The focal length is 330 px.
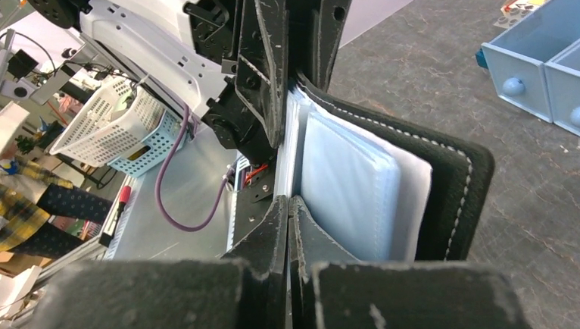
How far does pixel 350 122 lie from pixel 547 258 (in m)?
0.248

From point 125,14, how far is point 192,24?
6.14 inches

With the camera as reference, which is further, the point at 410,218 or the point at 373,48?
the point at 373,48

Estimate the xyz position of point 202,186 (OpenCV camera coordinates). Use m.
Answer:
(-0.177, 0.044, 0.665)

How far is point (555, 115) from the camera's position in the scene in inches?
12.07

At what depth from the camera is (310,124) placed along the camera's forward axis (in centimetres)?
13.3

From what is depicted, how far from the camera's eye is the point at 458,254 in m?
0.085

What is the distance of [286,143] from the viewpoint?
0.161 meters

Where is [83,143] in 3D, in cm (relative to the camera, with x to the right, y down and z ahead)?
(-50.3, -5.1, 79.6)

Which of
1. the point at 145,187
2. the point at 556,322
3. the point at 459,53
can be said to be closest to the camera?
the point at 556,322

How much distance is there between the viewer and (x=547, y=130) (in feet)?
1.046

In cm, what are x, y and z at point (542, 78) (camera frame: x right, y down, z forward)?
(22.3, -7.6, 28.5)

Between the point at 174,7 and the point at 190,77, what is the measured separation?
0.143m

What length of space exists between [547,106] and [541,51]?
0.270 feet

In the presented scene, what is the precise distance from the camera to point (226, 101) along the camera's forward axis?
0.475 m

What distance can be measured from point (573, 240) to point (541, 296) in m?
0.052

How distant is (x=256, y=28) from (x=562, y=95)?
0.270 metres

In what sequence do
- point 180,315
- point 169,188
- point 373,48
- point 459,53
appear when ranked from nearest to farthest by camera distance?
point 180,315 < point 459,53 < point 373,48 < point 169,188

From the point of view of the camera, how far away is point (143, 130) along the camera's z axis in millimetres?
792

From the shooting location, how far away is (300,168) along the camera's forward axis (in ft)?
0.461

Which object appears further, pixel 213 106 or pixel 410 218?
pixel 213 106

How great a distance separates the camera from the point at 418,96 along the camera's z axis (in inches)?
17.98

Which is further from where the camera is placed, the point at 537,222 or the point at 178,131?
the point at 178,131
